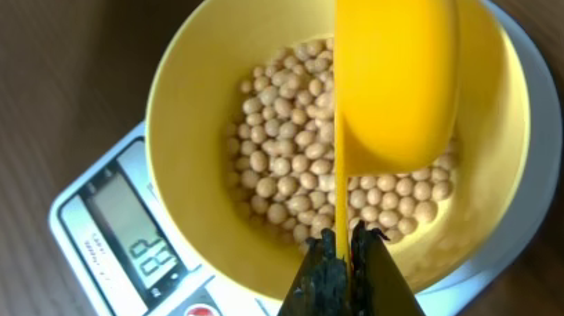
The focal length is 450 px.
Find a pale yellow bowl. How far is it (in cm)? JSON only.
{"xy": [268, 11], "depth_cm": 17.2}
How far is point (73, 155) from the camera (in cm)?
23.5
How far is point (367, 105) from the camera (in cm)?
10.0
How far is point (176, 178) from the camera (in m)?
0.144
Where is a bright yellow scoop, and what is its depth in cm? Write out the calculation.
Pixel: (397, 33)
Edges: (336, 102), (457, 105)
Size in pixels = sqrt((457 - 336)^2 + (105 - 102)^2) = 121 px
True size ≈ 2.9 cm
Depth = focal length * true size / size in pixels = 450 * 2.9 / 121 = 10.8 cm
